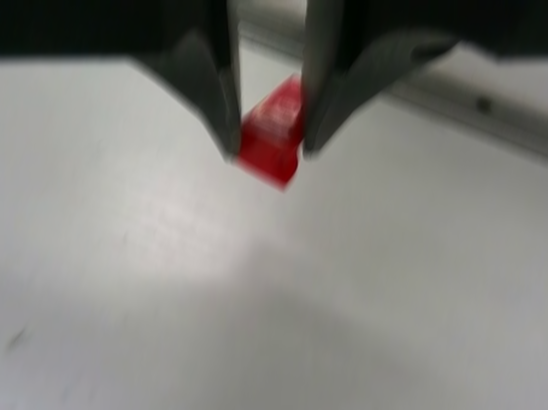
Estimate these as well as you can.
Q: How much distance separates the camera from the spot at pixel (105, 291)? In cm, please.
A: Roughly 19.3 centimeters
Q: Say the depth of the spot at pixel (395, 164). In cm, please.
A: Roughly 24.9 centimeters
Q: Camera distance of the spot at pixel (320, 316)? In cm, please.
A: Roughly 20.5 centimeters
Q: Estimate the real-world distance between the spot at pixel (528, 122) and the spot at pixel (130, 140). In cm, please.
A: Roughly 22.5 centimeters
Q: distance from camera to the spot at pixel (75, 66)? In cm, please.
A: Roughly 24.2 centimeters
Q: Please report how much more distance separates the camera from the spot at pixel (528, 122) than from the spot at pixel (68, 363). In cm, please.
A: Roughly 10.4 centimeters
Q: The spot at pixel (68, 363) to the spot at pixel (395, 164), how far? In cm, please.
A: Roughly 17.9 centimeters
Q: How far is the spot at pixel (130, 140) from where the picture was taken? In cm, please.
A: Roughly 22.8 centimeters
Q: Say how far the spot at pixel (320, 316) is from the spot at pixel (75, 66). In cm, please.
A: Roughly 17.6 centimeters
